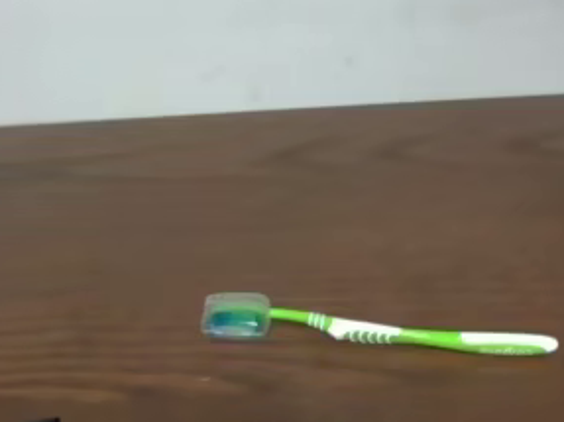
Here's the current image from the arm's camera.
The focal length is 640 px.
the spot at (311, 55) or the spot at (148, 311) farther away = The spot at (311, 55).
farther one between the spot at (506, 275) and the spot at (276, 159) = The spot at (276, 159).
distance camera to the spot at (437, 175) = 48.0 cm.
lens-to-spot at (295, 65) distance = 58.3 cm.
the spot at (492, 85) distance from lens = 58.6 cm.
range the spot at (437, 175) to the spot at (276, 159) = 13.1 cm.
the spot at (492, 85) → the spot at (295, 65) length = 18.5 cm.
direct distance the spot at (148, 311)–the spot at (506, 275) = 21.2 cm.
